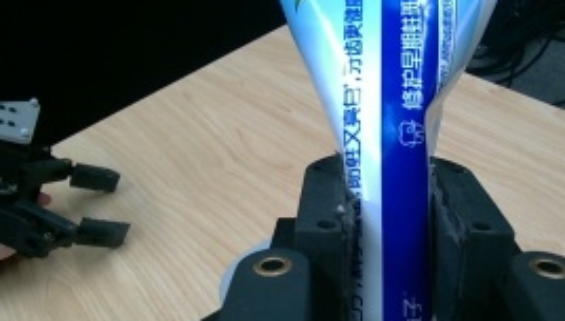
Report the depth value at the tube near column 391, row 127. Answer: about 86 mm
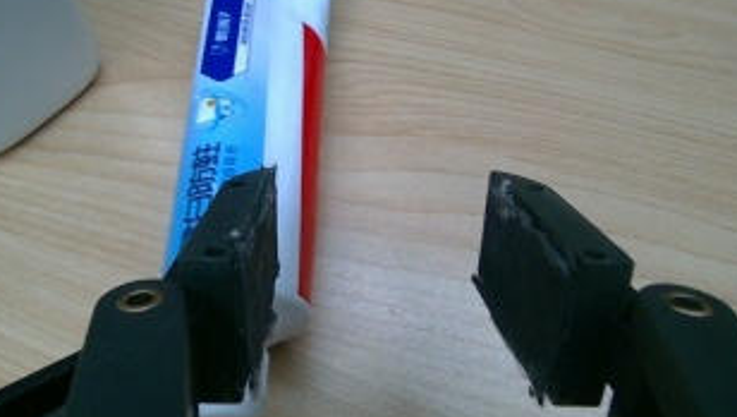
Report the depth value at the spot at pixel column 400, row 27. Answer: about 222 mm
